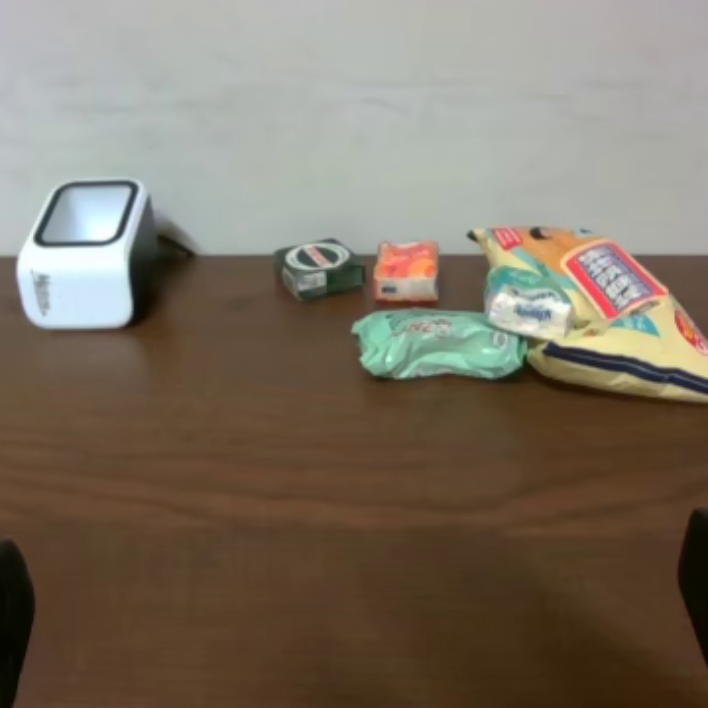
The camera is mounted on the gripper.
> If the camera's axes are x right, y down, z forward, what are the coordinates of the teal packet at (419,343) relative to the camera, in cm?
(5.3, -0.5, 41.3)
> camera frame is x right, y down, z forward. where is the white barcode scanner, in cm?
(-18.5, -7.3, 47.3)
